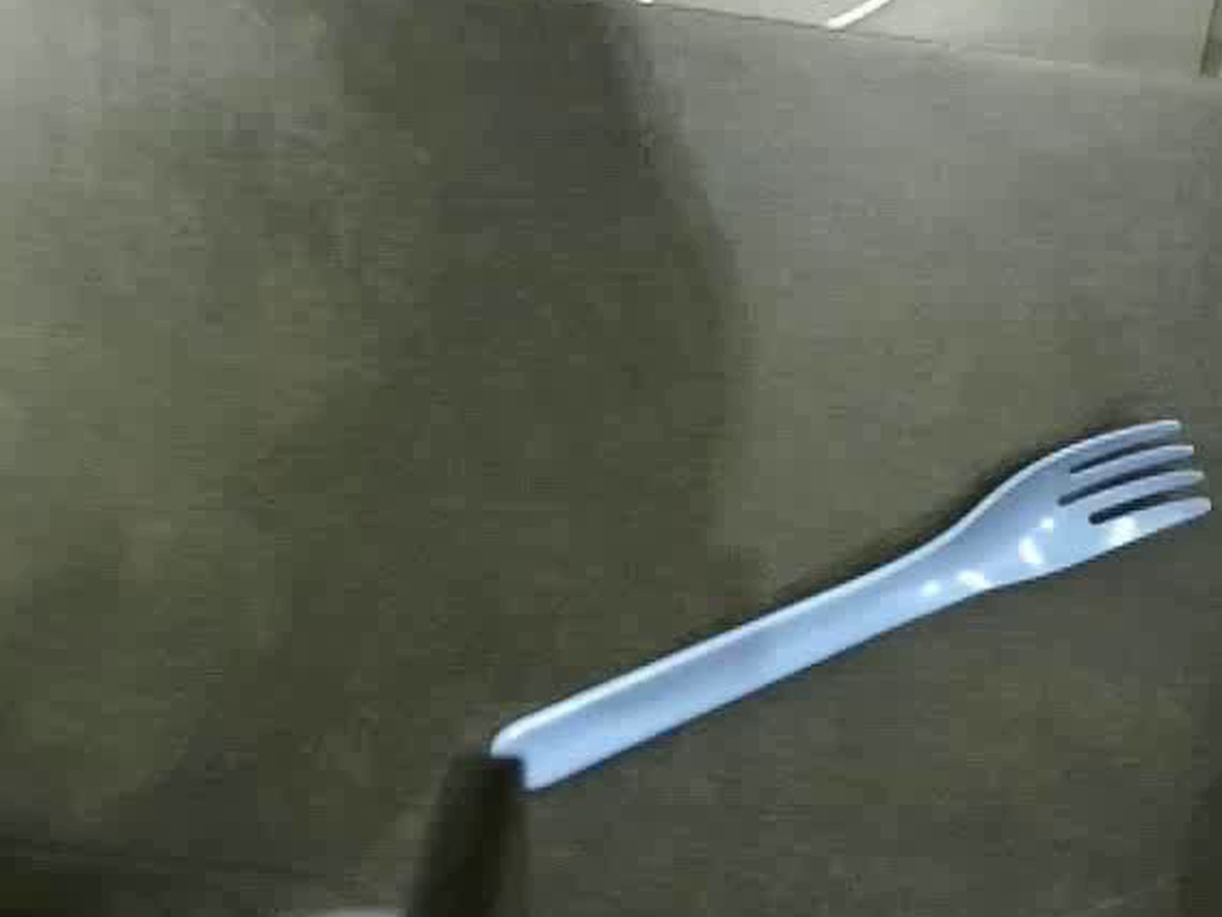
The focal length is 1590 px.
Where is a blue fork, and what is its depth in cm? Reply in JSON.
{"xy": [1099, 494], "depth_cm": 36.4}
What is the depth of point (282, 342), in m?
0.345
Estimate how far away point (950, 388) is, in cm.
35.6
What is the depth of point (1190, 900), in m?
0.406
